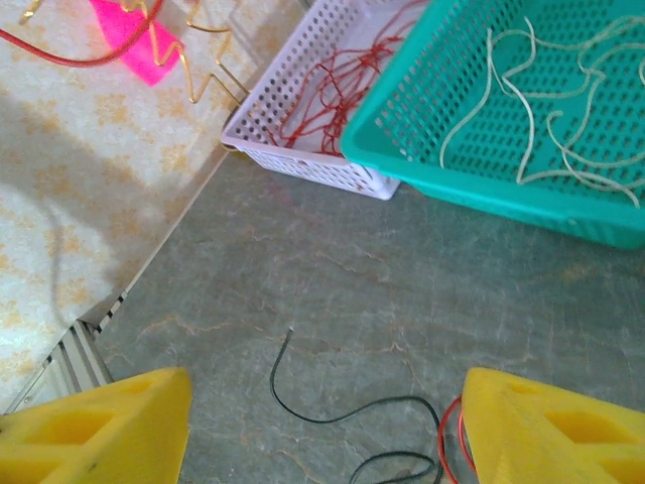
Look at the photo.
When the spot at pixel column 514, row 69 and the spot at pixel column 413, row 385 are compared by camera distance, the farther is the spot at pixel column 514, row 69.
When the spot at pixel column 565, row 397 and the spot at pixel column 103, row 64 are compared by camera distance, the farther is the spot at pixel column 103, row 64.
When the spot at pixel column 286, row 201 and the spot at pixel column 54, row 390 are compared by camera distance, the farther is the spot at pixel column 54, row 390.
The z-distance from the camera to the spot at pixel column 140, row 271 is 0.638 m.
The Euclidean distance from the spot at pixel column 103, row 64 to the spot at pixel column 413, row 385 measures 0.615 m.
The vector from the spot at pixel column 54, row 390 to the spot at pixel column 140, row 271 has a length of 0.217 m.
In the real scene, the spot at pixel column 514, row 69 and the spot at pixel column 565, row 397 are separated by 0.416 m, point to point.
